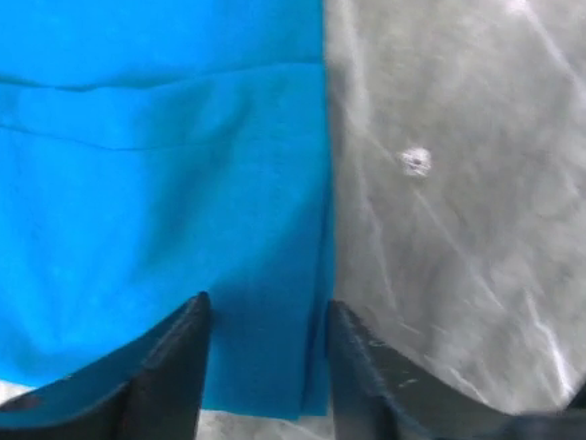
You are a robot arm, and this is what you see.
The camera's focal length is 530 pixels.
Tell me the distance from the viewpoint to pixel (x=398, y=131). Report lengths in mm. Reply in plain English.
Looking through the camera, pixel (x=398, y=131) is about 148 mm away.
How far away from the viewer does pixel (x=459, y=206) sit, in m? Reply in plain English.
From the lens, pixel (x=459, y=206) is about 0.147 m away.
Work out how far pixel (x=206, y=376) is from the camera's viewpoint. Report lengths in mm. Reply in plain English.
In this image, the depth of pixel (x=206, y=376) is roughly 155 mm.
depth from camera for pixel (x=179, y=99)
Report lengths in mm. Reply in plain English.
The estimated depth of pixel (x=179, y=99) from the camera is 152 mm.
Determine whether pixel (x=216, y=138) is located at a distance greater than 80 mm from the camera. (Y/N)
Y
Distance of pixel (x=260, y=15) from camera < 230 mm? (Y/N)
Y
